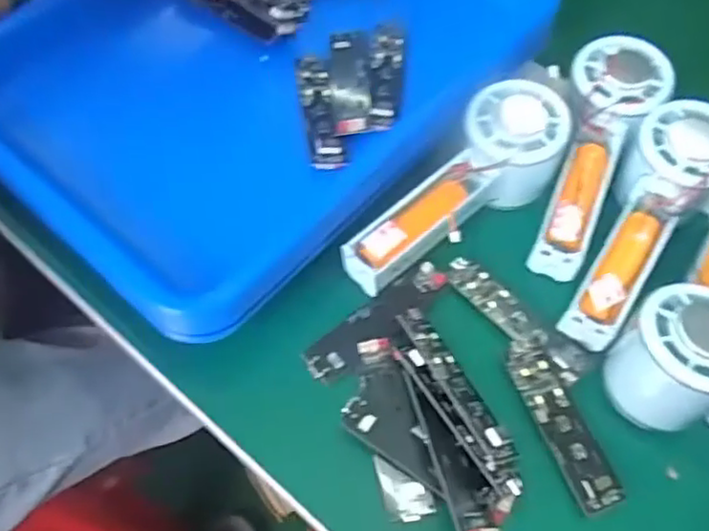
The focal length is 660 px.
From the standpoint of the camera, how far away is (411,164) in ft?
1.269

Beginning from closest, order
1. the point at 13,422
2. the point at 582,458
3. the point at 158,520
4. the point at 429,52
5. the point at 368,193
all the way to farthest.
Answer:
the point at 582,458, the point at 368,193, the point at 429,52, the point at 13,422, the point at 158,520

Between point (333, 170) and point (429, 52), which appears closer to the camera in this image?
point (333, 170)

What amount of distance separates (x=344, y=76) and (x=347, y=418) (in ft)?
0.706

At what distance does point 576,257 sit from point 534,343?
53mm

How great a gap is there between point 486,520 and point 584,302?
0.125 m

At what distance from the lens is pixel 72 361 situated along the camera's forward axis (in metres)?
0.522

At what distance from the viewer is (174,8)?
0.451 m

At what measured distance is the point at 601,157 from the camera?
39.8 centimetres

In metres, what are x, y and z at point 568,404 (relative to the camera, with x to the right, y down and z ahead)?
(0.112, 0.073, 0.347)

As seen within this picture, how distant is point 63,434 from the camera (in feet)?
1.685

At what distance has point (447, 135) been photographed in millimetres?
400

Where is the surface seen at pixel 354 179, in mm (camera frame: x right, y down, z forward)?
(0, -49, 380)

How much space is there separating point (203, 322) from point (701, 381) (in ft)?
0.772

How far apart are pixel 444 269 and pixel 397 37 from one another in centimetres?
16.3

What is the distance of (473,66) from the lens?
43.1cm

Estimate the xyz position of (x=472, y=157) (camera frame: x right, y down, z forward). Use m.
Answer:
(0.068, -0.063, 0.385)

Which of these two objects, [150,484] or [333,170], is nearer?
[333,170]

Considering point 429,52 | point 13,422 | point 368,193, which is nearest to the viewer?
point 368,193

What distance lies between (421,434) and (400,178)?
0.145m

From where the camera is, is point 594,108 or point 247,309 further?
point 594,108

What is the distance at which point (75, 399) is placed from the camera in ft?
1.694

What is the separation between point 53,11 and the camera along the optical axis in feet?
1.441
